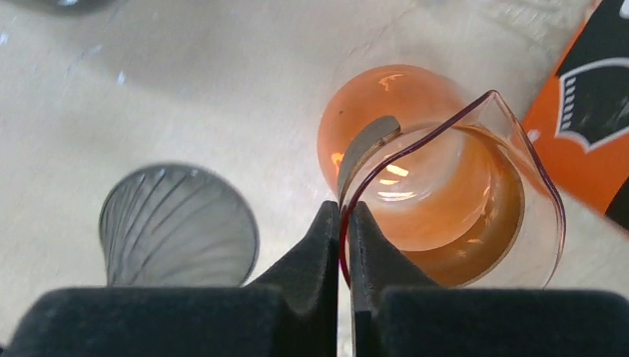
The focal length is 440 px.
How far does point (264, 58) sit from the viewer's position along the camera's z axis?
26.8 centimetres

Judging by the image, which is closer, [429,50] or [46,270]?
[429,50]

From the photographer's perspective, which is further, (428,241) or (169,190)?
(169,190)

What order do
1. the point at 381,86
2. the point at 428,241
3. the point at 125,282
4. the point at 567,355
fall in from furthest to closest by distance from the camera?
1. the point at 125,282
2. the point at 381,86
3. the point at 428,241
4. the point at 567,355

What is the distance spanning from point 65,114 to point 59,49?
4.0cm

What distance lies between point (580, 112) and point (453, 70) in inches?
3.03

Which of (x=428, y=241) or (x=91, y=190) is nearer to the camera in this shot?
(x=428, y=241)

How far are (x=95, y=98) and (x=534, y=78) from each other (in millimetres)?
278

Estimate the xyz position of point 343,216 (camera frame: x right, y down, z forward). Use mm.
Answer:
(9, 11, 126)

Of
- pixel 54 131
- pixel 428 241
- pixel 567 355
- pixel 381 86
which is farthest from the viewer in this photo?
pixel 54 131

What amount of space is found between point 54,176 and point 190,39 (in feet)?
0.43

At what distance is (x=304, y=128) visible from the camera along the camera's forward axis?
0.921 feet

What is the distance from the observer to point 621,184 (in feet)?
0.60

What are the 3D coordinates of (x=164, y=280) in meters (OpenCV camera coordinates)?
(-0.106, 0.072, 0.319)

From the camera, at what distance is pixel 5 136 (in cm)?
29.3

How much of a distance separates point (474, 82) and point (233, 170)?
16.7 cm

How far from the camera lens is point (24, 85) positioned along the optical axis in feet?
0.92

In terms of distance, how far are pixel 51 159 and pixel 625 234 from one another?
331 millimetres

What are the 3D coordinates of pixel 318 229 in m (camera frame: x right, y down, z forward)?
(0.001, 0.013, 0.114)

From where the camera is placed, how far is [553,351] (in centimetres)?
3.0

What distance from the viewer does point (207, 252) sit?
0.31 meters

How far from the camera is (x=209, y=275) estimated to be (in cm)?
31.5

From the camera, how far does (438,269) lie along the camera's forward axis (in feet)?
0.53
